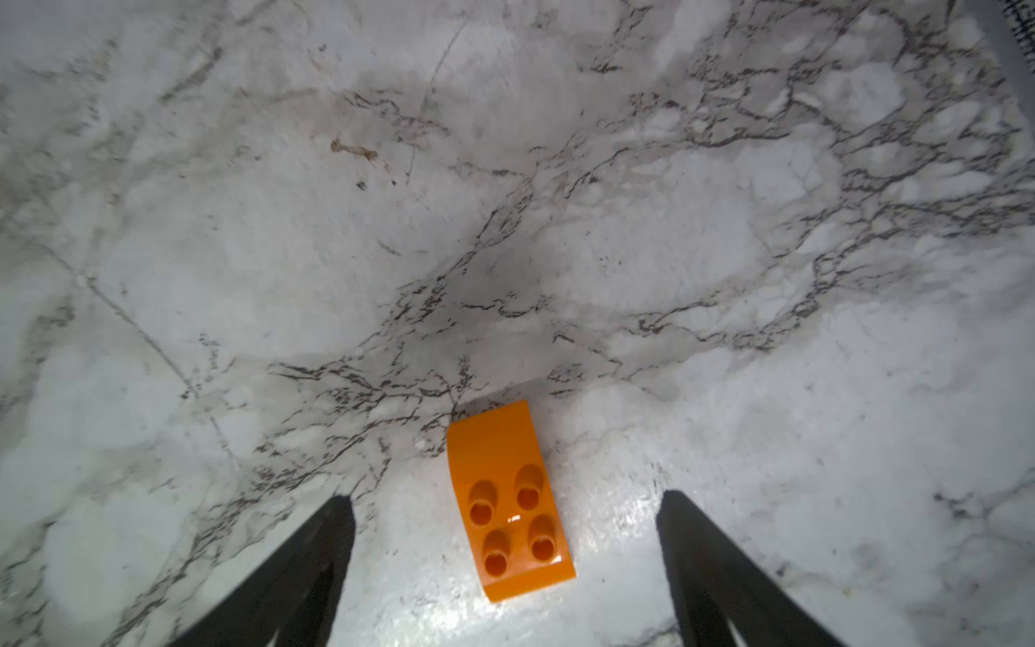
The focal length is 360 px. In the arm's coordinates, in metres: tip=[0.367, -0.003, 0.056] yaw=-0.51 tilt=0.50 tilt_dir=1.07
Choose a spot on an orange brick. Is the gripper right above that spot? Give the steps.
Orange brick: at (507, 504)
Spot straight below the gripper: (506, 478)
Offset right in the picture ≈ 0.001 m
Offset up in the picture ≈ -0.008 m
Picture right, in the arm's axes = (cos(yaw), sin(yaw)) = (cos(-0.51), sin(-0.51)) = (0.873, -0.488)
Picture up, in the arm's axes = (-sin(yaw), cos(yaw)) = (0.488, 0.873)
Move = offset right × picture right + offset up × picture up = 0.001 × (0.873, -0.488) + (-0.008) × (0.488, 0.873) = (-0.003, -0.007) m
Goal = tip + move = (0.367, -0.003) + (-0.003, -0.007) = (0.364, -0.010) m
Length of the move = √((-0.003)² + (-0.007)²) = 0.008 m
Lined up (within 0.02 m)? 0.008 < 0.02, so yes
